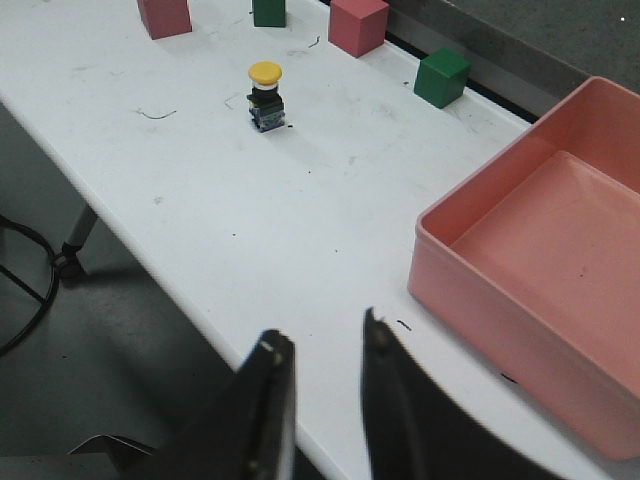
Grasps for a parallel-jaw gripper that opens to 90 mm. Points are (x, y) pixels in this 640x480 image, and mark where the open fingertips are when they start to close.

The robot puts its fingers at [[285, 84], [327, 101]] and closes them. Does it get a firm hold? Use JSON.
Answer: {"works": false, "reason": "finger_hits_object"}

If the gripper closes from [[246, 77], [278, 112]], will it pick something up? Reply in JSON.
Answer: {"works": true}

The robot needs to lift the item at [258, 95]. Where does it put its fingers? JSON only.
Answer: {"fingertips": [[241, 93], [291, 93]]}

